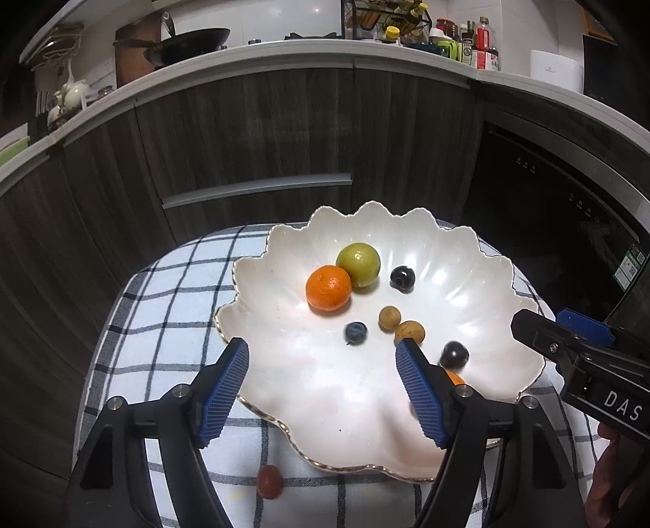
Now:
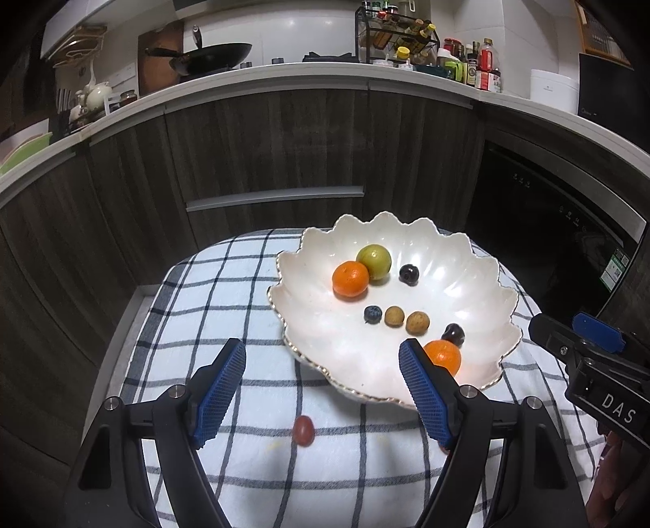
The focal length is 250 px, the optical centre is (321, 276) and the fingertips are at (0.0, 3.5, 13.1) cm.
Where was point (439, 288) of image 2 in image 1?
[440, 294]
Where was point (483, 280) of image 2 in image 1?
[494, 286]
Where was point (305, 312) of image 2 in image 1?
[269, 333]
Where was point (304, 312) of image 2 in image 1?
[268, 333]
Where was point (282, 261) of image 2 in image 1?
[239, 270]
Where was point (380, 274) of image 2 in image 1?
[365, 280]
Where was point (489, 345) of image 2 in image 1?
[503, 371]
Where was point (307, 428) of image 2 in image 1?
[273, 480]
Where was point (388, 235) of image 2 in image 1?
[376, 231]
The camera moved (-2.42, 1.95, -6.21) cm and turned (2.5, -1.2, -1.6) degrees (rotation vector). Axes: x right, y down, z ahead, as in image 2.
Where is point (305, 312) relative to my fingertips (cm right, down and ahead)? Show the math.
Match in image 1: (269, 333)
Lens distortion: small
With the camera's turn undone = (269, 333) rotated by (-2.5, 1.2, 1.6) degrees = (272, 343)
Parallax in x = 272 − 305 = -33 px
Pixels from centre = 272 − 321 = -49 px
Depth = (focal length × move right − pixels from centre × move ahead) ÷ parallax = (250 × (-2.42) − (-49) × (-6.21)) ÷ (-33) = (-605 − 304.29) ÷ (-33) = -909.29 ÷ (-33) = 27.6 cm
Right of the camera = (x − centre x) × depth ÷ focal length = (305 − 321) × 27.6 ÷ 250 = -1.8 cm
Down from the camera = (y − centre y) × depth ÷ focal length = (312 − 276) × 27.6 ÷ 250 = 4.0 cm
From the fingertips = (right, down, depth) − fingertips = (-1.8, 4.0, 27.6) − (0.0, 3.5, 13.1) = (-1.8, 0.5, 14.5) cm
Between the fingers? no
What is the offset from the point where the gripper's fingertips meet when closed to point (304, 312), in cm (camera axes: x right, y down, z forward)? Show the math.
Match in image 1: (268, 333)
Lens distortion: small
With the camera's turn undone = (268, 333) rotated by (-2.5, 1.2, 1.6) degrees = (271, 343)
Parallax in x = 271 − 304 = -33 px
Pixels from centre = 271 − 321 = -50 px
Depth = (focal length × move right − pixels from centre × move ahead) ÷ parallax = (250 × (-2.42) − (-50) × (-6.21)) ÷ (-33) = (-605 − 310.5) ÷ (-33) = -915.5 ÷ (-33) = 27.7 cm
Right of the camera = (x − centre x) × depth ÷ focal length = (304 − 321) × 27.7 ÷ 250 = -1.9 cm
Down from the camera = (y − centre y) × depth ÷ focal length = (312 − 276) × 27.7 ÷ 250 = 4.0 cm
From the fingertips = (right, down, depth) − fingertips = (-1.9, 4.0, 27.7) − (0.0, 3.5, 13.1) = (-1.9, 0.5, 14.6) cm
Between the fingers? no
